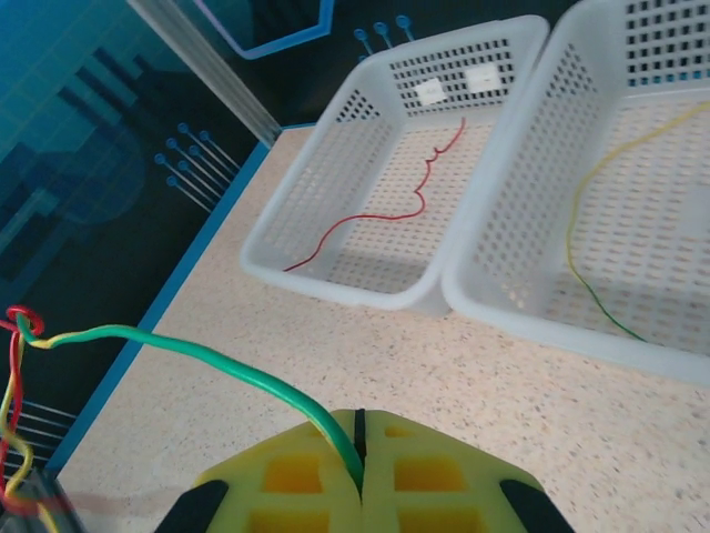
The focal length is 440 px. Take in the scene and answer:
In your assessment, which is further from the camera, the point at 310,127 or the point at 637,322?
the point at 310,127

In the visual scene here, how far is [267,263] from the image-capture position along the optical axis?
0.503 metres

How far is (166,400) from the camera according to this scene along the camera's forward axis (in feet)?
1.971

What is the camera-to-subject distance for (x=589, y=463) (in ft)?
0.996

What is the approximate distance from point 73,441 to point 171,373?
24.2 centimetres

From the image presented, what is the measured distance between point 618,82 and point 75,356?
85.3 cm

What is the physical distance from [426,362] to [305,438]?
0.352 m

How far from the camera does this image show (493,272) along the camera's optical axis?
349 millimetres

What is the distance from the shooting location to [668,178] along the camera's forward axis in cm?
37.5

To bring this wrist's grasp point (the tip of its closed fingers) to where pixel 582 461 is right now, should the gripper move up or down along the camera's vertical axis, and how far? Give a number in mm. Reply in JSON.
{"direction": "down", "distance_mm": 101}

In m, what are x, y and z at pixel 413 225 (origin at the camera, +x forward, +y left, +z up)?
(0.515, -0.067, 0.053)

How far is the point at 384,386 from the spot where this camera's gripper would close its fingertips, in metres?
0.344

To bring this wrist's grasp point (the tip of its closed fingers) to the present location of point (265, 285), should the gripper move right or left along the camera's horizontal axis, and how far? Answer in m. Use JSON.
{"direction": "left", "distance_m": 0.131}

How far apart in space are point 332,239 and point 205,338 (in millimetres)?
242

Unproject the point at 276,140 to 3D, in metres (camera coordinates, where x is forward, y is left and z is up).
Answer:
(0.903, 0.166, 0.271)

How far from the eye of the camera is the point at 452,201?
501mm

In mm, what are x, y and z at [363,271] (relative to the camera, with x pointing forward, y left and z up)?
(520, -8, -1)

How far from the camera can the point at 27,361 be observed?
66.9 centimetres

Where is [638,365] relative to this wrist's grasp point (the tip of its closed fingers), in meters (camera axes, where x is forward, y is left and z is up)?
(0.136, -0.148, -0.016)

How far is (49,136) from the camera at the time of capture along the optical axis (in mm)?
651

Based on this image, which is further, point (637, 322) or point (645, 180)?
point (645, 180)

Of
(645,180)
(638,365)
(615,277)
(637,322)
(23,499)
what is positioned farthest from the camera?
(23,499)

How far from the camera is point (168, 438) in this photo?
0.558 m

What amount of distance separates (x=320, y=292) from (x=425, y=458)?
32.4cm

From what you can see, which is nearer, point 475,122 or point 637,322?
point 637,322

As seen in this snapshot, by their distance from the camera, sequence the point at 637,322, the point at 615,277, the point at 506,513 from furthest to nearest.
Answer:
the point at 615,277, the point at 637,322, the point at 506,513
